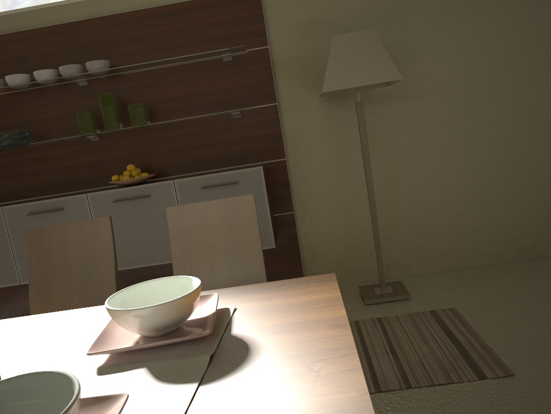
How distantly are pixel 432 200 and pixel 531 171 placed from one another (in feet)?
2.44

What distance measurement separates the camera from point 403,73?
3.45 metres

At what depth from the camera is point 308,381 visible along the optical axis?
2.80ft

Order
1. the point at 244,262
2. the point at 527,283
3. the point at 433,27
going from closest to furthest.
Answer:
the point at 244,262 → the point at 527,283 → the point at 433,27

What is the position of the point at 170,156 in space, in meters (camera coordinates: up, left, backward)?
(0.38, 0.79, -3.57)

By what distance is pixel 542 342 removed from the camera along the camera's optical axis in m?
2.40

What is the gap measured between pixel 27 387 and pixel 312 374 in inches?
19.3

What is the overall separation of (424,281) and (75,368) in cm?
292

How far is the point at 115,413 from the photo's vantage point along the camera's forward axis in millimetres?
785

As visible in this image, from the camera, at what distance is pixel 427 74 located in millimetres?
3443

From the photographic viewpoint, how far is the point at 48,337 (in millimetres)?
1297

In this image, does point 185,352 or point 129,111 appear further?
point 129,111

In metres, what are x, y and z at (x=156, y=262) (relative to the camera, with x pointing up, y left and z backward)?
(-0.39, 0.84, -3.34)

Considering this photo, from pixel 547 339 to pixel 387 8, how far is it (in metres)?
2.36

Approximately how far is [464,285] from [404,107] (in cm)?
134

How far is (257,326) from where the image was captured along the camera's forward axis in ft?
3.73

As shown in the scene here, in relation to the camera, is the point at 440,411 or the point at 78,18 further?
the point at 78,18

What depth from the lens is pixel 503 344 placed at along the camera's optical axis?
8.01 ft

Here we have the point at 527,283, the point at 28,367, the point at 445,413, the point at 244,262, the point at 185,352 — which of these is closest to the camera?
the point at 185,352

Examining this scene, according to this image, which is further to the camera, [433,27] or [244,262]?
[433,27]

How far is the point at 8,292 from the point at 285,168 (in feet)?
7.90

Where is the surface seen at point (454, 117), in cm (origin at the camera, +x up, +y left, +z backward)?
(65, -131, -348)

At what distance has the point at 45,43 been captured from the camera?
137 inches
